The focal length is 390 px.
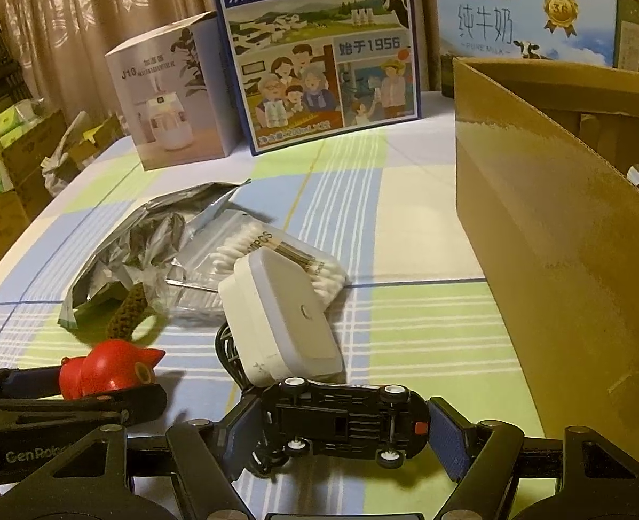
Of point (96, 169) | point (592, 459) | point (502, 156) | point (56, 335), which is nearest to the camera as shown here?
point (592, 459)

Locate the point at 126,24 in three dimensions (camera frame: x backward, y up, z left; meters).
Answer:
(-1.274, 0.967, 0.780)

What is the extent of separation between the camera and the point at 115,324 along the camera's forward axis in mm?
248

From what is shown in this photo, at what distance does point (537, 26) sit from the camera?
0.38 meters

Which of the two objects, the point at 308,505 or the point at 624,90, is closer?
the point at 308,505

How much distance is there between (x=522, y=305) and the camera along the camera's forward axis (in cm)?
18.1

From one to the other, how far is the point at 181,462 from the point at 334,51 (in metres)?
0.46

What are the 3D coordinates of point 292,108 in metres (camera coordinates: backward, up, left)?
(-0.457, 0.182, 0.033)

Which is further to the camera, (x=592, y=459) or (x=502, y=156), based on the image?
(x=502, y=156)

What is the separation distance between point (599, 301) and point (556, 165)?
5.1 cm

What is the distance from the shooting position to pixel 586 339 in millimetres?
114

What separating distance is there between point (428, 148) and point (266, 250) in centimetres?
30.3

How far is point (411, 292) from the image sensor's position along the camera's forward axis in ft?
0.83

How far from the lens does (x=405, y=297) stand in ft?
0.83

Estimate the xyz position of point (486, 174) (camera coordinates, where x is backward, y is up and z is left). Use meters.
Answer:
(-0.216, 0.052, -0.096)

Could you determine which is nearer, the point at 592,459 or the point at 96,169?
the point at 592,459

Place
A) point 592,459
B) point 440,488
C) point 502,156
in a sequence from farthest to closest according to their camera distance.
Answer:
1. point 502,156
2. point 440,488
3. point 592,459

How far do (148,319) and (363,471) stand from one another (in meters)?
0.20

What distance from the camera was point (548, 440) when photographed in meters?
0.08

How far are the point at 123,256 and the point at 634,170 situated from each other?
43.7 centimetres

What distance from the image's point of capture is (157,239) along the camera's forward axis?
11.93 inches

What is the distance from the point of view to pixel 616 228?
9.1 centimetres

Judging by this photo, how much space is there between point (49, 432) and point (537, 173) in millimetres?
205
